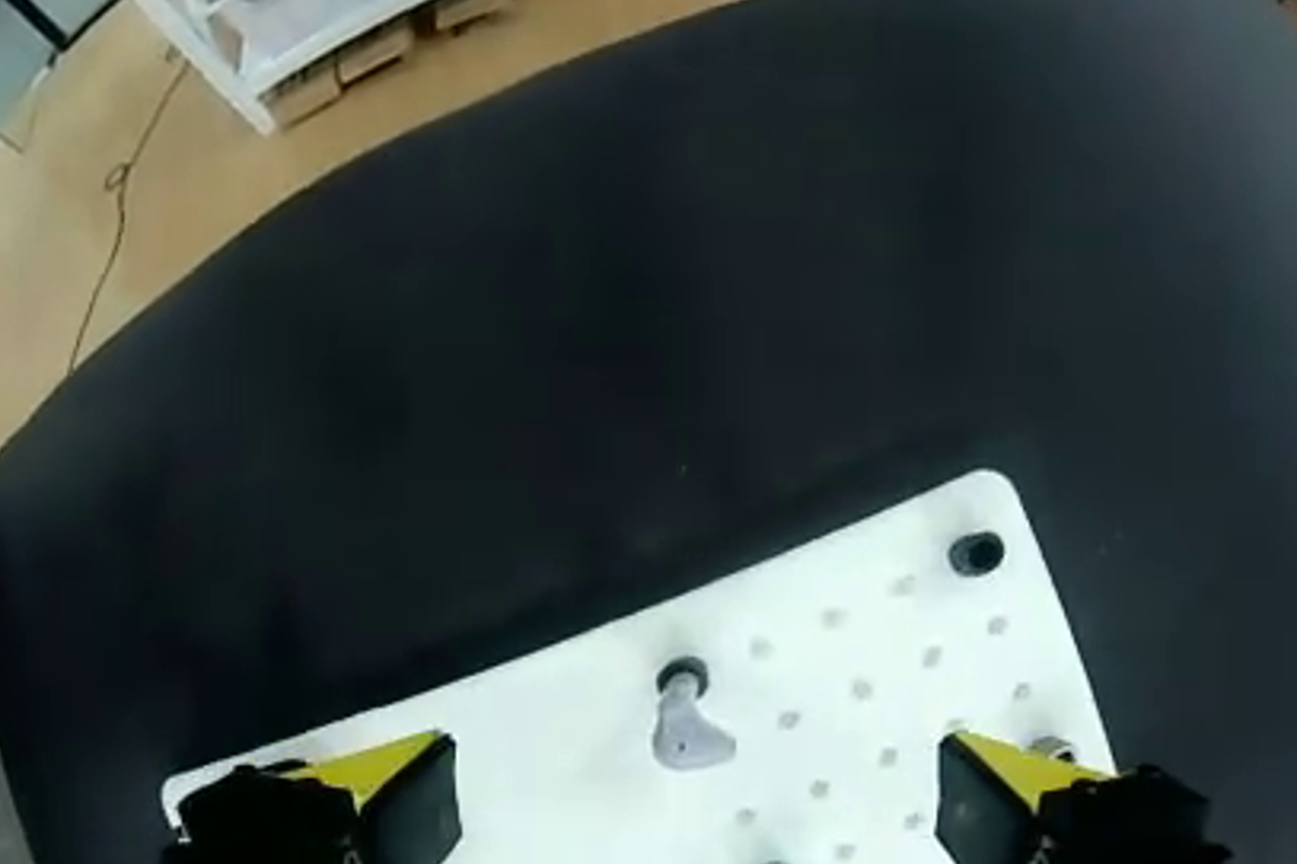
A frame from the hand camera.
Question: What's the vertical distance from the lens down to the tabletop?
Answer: around 17.8 cm

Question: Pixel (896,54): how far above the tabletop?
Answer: around 0.0 cm

